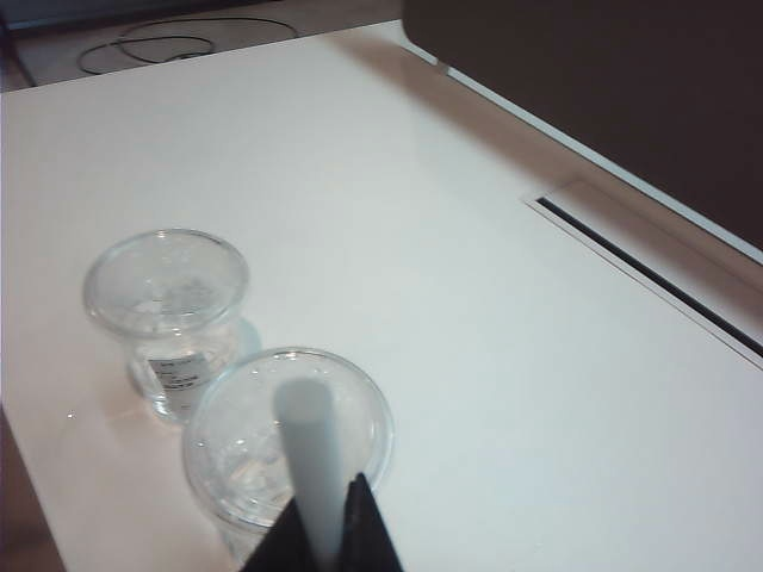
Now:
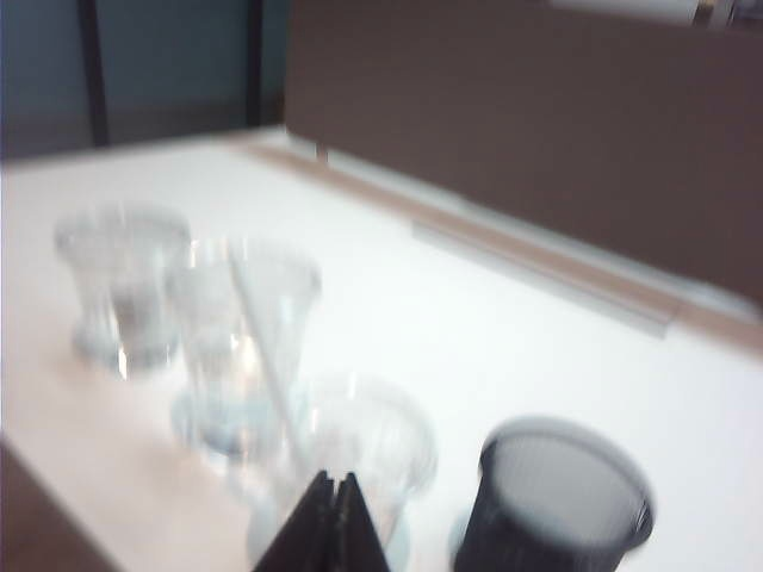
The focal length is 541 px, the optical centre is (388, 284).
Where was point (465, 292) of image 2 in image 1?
[592, 320]
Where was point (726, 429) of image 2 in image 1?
out of view
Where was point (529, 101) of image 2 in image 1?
[736, 51]
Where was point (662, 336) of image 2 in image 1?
out of view
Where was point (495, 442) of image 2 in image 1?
out of view
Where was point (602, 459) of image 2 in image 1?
out of view
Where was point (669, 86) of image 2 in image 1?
out of view
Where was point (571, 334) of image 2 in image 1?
[726, 409]
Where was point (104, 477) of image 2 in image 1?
out of view
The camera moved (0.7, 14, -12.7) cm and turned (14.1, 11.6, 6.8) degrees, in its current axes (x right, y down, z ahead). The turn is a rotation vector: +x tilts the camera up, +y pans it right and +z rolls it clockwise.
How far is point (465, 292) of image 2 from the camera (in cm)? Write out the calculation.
In image 1: (592, 320)
Lens distortion: small
With the camera's turn undone = (592, 320) rotated by (-14.1, -11.6, -6.8) degrees = (490, 435)
Disparity in y = 435 − 292 = 143 px
Pixels from centre = 435 − 284 = 151 px
Depth = (focal length × move down − pixels from centre × move ahead) / disparity = (541 × 14 − 151 × (-12.7)) / 143 = (7574 − (-1917.7)) / 143 = 9491.7 / 143 = 66.4 cm
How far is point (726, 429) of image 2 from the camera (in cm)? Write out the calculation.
In image 1: out of view, so can't triangulate
Depth by eye ≈ 50.0 cm
